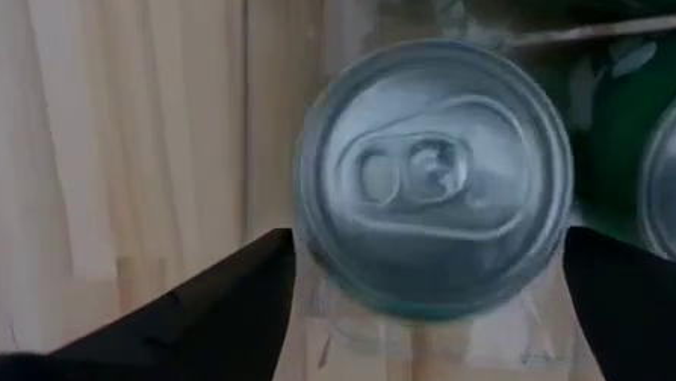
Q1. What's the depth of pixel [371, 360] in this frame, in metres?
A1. About 0.255 metres from the camera.

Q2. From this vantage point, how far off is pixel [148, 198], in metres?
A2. It's about 0.248 metres away.

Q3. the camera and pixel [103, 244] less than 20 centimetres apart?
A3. Nope.

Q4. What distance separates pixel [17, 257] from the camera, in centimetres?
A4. Its depth is about 26.8 centimetres.

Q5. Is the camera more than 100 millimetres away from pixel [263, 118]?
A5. Yep.

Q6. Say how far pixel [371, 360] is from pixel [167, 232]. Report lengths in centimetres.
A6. Close to 12.2 centimetres.

